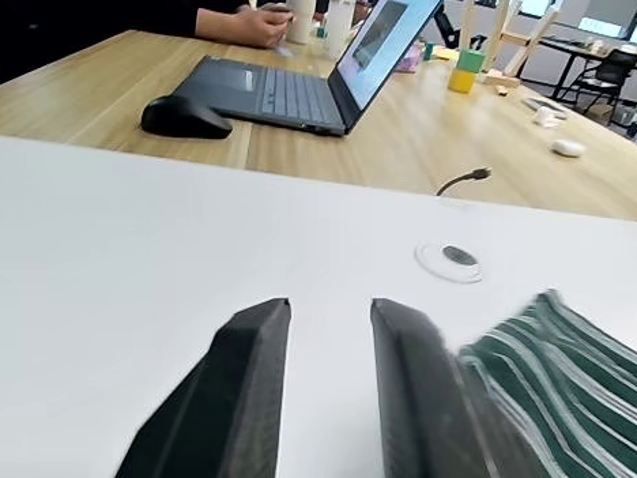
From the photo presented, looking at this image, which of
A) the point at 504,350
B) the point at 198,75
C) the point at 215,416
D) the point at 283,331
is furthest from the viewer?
the point at 198,75

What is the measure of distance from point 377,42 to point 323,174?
0.972 ft

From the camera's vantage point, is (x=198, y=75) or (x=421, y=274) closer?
(x=421, y=274)

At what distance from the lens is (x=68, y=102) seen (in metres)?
0.459

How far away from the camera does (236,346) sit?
0.072 m

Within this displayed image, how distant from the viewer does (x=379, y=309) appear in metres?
0.086

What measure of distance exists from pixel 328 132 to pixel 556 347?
0.379m

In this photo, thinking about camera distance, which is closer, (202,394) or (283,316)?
(202,394)

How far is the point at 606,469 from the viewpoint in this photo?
18.6 centimetres

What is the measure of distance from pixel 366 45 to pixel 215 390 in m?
0.680

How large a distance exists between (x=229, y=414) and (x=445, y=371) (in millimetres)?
35

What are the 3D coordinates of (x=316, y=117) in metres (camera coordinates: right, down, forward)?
(-0.003, -0.158, 0.556)

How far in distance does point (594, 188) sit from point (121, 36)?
2.780ft

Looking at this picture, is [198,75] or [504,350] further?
[198,75]

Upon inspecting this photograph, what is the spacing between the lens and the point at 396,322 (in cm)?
7.9

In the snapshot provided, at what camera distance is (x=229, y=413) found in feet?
0.196

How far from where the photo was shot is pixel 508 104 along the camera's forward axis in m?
0.935

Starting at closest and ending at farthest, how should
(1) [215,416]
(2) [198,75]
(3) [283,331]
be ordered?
1. (1) [215,416]
2. (3) [283,331]
3. (2) [198,75]

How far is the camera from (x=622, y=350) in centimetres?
26.3

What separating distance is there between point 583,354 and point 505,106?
0.775 m

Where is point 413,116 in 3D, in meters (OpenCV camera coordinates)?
(0.155, -0.199, 0.692)

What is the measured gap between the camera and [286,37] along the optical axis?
3.462 feet

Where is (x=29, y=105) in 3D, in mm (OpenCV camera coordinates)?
(-299, -137, 437)
